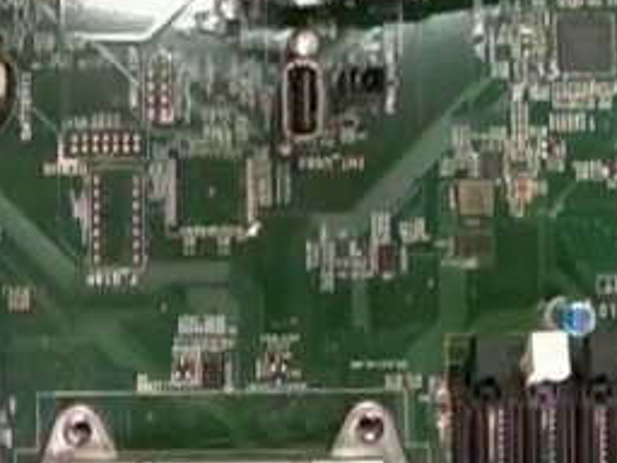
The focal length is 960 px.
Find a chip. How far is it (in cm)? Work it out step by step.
Pixel: (586, 32)
Endpoints: (588, 13), (588, 73)
Apparent span = 73 − 13 = 60 px
Physical span ≈ 1.2 cm
Distance = focal length × physical span ÷ apparent span = 960 × 1.2 ÷ 60 = 19.2 cm
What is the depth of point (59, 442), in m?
0.183
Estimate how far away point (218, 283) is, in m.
0.185
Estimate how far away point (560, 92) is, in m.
0.188
